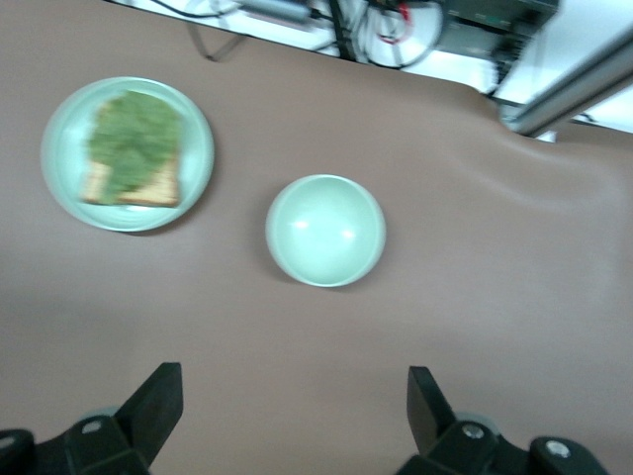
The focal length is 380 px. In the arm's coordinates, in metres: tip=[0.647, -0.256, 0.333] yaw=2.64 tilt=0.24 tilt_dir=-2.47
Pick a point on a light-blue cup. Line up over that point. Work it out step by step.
Light-blue cup: at (326, 233)
Spot straight below the gripper: (288, 324)
Offset right in the image: about 0.051 m
Offset up in the image: about 0.118 m
Image right, in the arm's axes = (cos(yaw), sin(yaw)) = (cos(2.64), sin(2.64)) = (-0.877, 0.481)
Image up, in the arm's axes = (-sin(yaw), cos(yaw)) = (-0.481, -0.877)
Move = offset right * image right + offset up * image up = 0.051 * (-0.877, 0.481) + 0.118 * (-0.481, -0.877) = (-0.101, -0.079) m
Goal = tip + move = (0.647, -0.256) + (-0.101, -0.079) = (0.546, -0.335) m
Length of the move = sqrt((-0.101)^2 + (-0.079)^2) = 0.128 m
Lined up before moving (within 0.02 m)? 0.128 >= 0.02, so no
